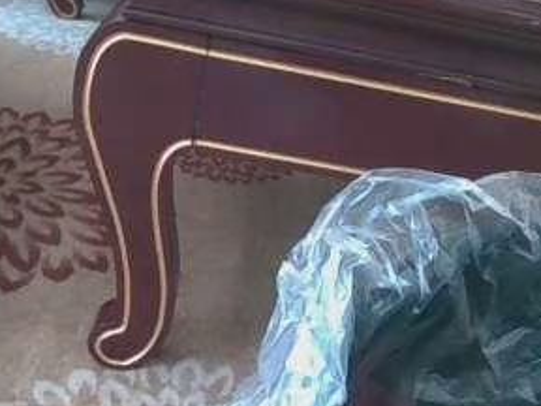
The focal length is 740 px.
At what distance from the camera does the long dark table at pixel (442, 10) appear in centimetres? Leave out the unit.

62.9

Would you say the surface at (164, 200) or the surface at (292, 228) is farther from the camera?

surface at (292, 228)

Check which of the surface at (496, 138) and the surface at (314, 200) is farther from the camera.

surface at (314, 200)

